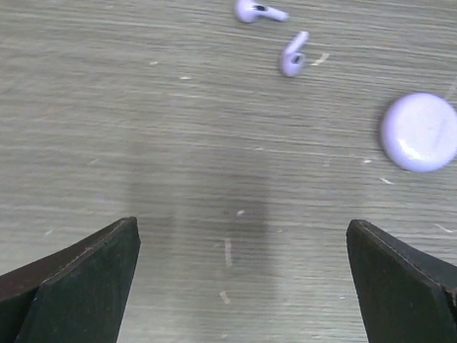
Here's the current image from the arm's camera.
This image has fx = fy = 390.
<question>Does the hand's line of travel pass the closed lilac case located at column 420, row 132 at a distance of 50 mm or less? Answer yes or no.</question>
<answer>No.</answer>
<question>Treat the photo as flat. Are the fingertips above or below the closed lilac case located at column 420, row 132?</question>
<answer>Below.</answer>
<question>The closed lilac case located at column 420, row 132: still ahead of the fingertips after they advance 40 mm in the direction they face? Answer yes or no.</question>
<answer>Yes.</answer>
